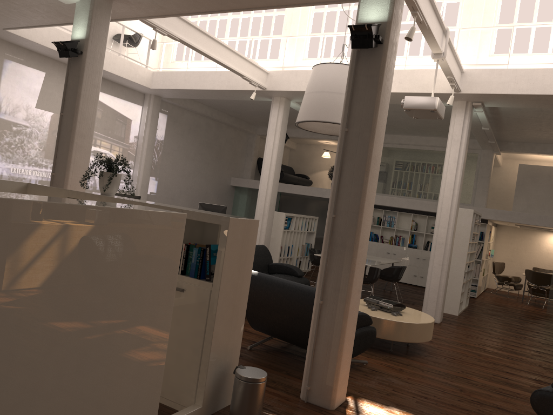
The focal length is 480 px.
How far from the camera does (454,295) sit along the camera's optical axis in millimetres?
12118

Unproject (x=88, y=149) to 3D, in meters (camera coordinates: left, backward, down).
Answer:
(3.01, -7.67, -0.93)

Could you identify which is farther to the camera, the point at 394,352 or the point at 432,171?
the point at 432,171

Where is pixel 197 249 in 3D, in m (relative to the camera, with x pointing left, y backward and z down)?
(0.77, -4.65, 0.41)

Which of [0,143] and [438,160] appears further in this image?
[438,160]

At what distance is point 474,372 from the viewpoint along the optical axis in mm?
7320

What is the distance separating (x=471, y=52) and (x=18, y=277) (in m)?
11.0

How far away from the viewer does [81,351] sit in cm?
316

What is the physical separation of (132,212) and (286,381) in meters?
3.37

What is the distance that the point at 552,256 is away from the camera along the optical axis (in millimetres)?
18626

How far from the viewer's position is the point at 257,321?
669 centimetres

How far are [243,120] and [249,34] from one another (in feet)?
18.7

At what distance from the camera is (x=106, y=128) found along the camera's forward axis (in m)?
14.2

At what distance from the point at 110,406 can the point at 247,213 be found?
55.0 feet

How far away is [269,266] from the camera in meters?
10.9

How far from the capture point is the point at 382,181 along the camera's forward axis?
59.6 feet

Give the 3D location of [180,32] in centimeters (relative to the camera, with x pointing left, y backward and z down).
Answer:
(188, -940, -344)

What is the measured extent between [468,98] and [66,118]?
806 centimetres

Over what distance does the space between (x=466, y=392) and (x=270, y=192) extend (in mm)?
7703

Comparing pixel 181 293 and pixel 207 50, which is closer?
pixel 181 293

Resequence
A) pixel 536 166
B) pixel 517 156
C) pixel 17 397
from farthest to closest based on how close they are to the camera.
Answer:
pixel 517 156 → pixel 536 166 → pixel 17 397

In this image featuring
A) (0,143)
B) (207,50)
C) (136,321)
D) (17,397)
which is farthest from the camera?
(0,143)

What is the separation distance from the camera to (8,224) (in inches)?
103
